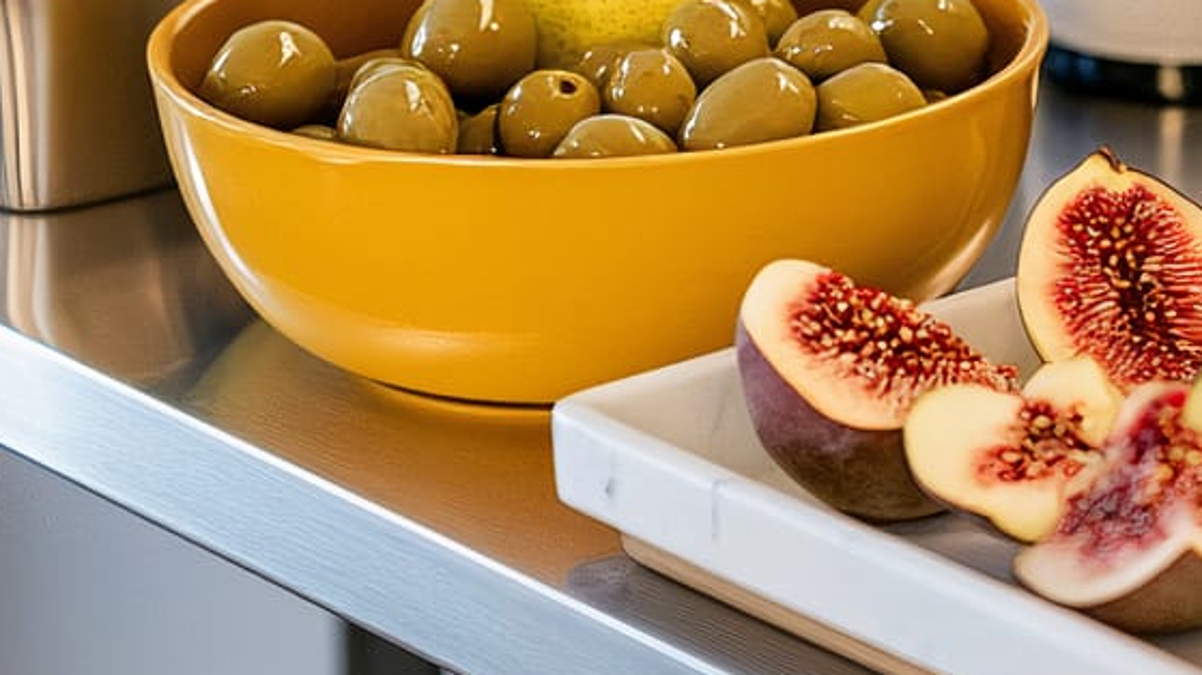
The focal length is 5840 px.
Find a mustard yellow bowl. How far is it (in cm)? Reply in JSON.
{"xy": [575, 228], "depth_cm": 129.1}
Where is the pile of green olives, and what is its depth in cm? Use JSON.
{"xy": [611, 87], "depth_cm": 133.9}
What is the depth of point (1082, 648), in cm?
113.6
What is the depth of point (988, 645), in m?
1.155
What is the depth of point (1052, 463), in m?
1.202
